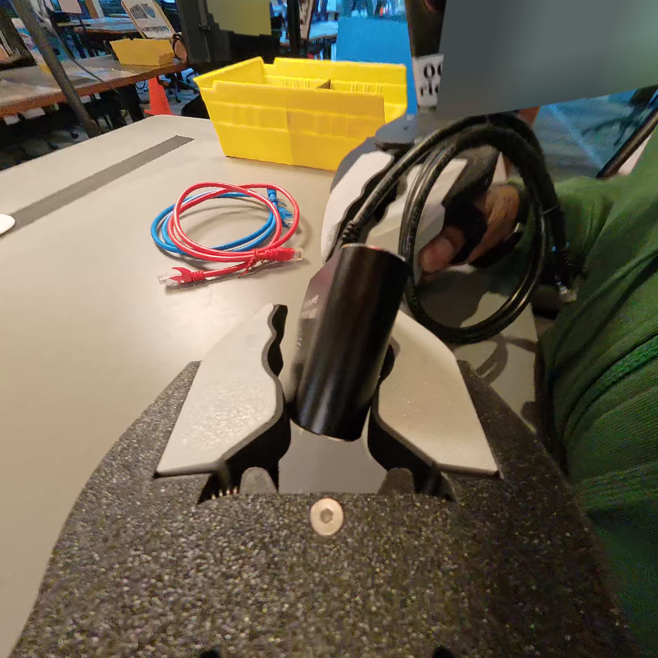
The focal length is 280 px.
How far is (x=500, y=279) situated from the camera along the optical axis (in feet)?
0.929

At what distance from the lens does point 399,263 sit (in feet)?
0.238

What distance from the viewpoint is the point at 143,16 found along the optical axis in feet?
6.394

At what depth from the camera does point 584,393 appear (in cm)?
15.7

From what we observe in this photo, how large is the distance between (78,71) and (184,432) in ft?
8.427

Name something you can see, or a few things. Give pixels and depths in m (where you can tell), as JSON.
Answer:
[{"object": "green sleeve", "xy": [605, 356], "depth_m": 0.147}, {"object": "black switch", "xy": [345, 341], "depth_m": 0.072}, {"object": "black coil", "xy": [534, 284], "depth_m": 0.149}, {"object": "red cord", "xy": [228, 249]}, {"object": "yellow bin", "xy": [302, 117], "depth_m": 0.393}, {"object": "blue cord", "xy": [160, 231]}]

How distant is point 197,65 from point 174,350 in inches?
83.93

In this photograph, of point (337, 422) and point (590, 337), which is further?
point (590, 337)

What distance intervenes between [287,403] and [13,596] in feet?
0.578

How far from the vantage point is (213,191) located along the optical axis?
13.48 inches

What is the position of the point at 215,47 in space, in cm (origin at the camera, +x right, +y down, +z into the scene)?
(-62.2, -154.7, 151.7)

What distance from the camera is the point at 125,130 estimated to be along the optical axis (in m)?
0.567

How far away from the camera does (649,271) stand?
0.451 ft

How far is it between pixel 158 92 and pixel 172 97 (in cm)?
113.0

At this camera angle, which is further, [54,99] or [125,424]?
[54,99]

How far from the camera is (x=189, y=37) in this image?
1446 millimetres

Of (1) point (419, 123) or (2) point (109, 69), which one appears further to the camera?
(2) point (109, 69)

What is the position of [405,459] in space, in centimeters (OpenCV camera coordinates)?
(1.9, 3.1, 6.6)
